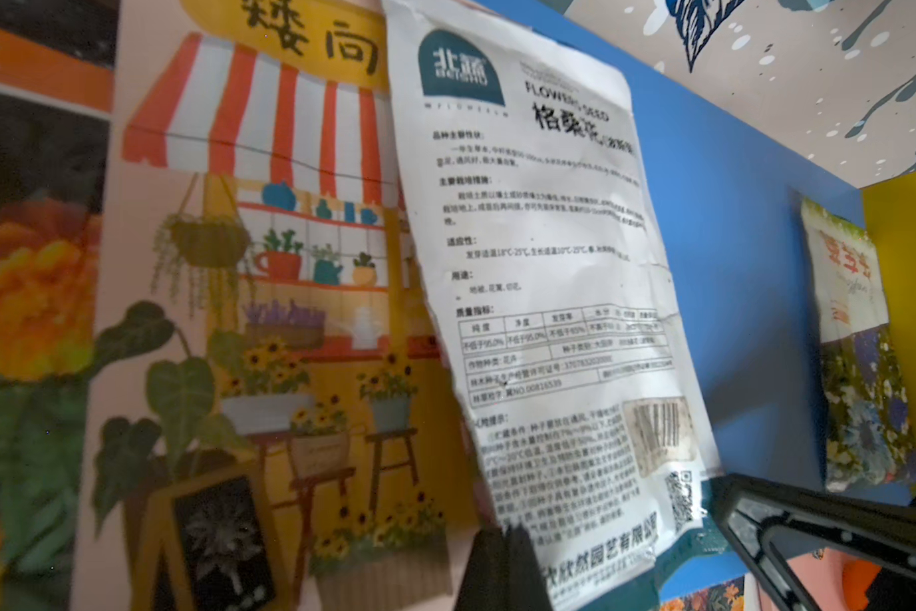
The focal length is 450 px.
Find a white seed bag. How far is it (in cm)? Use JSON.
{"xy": [548, 289], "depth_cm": 13.2}
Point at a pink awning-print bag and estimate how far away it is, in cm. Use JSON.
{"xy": [259, 289], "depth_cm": 9.5}
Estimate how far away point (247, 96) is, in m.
0.101
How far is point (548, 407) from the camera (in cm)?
12.3
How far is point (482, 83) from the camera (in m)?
0.135
